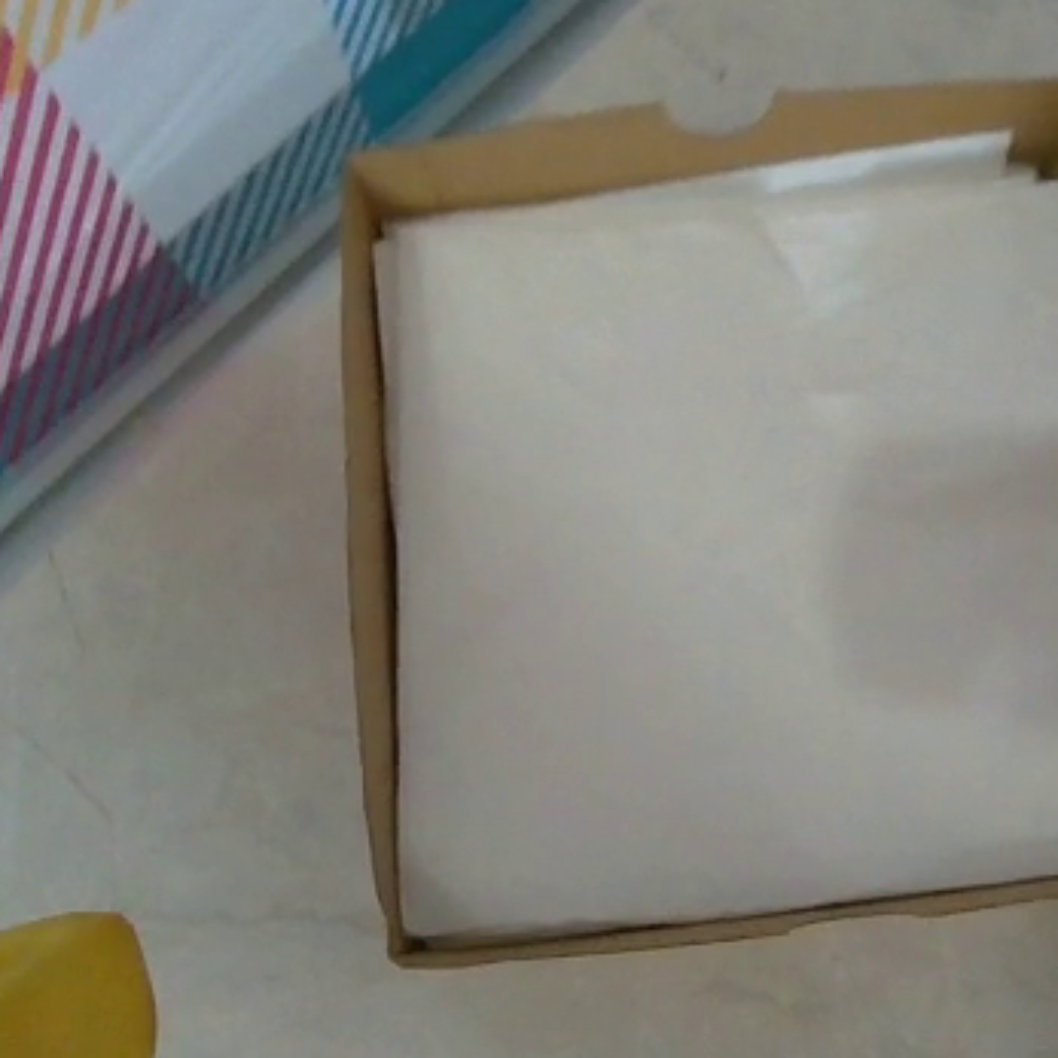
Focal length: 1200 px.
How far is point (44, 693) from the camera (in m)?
0.337
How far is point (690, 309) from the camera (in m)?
0.343
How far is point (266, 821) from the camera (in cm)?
32.6
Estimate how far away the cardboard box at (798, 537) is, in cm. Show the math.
Real span ≈ 21.6 cm
Opposite edges: (749, 128), (844, 915)
Span in the image = √((844 - 749)² + (915 - 128)²) = 793 px
Distance = focal length × real span / span in the image = 1200 × 21.6 / 793 = 32.7 cm
